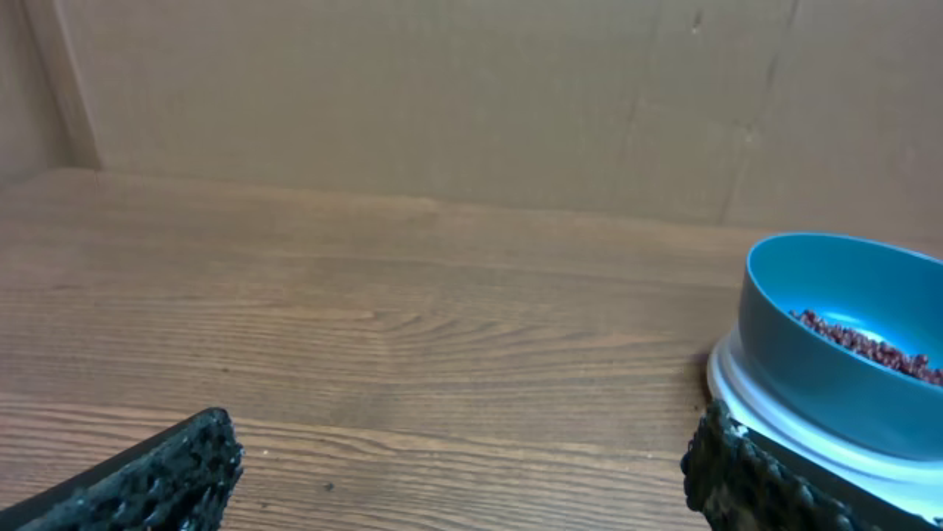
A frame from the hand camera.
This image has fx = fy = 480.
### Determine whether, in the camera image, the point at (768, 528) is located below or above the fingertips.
below

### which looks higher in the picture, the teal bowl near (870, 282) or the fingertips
the teal bowl near (870, 282)

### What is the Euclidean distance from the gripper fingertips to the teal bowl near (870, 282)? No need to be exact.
38 cm

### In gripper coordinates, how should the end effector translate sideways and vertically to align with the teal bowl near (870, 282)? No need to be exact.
29 cm right / 9 cm down

